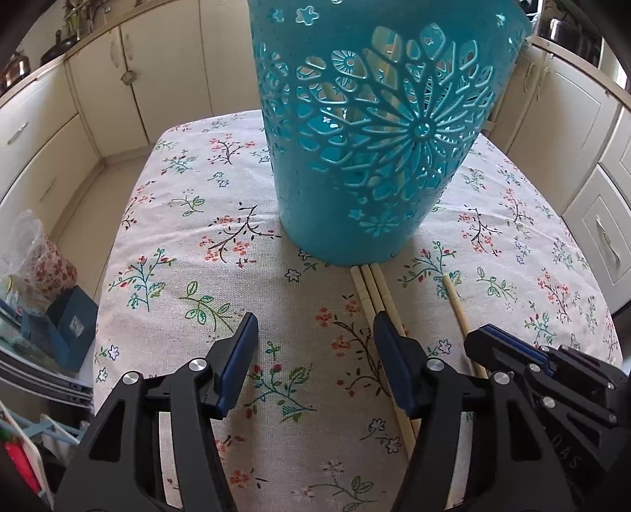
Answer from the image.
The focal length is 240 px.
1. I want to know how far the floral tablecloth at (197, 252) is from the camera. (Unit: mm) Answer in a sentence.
Along the camera's viewing axis, the floral tablecloth at (197, 252) is 152 mm out.
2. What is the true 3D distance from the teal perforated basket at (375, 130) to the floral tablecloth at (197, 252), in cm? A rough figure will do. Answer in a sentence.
The Euclidean distance from the teal perforated basket at (375, 130) to the floral tablecloth at (197, 252) measures 13 cm.
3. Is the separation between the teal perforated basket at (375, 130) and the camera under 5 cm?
No.
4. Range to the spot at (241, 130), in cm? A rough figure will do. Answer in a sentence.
The z-distance from the camera to the spot at (241, 130) is 25 cm.
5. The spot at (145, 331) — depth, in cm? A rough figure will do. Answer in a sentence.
From where the picture was taken, the spot at (145, 331) is about 12 cm away.
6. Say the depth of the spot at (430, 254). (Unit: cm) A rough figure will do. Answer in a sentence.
The spot at (430, 254) has a depth from the camera of 16 cm.
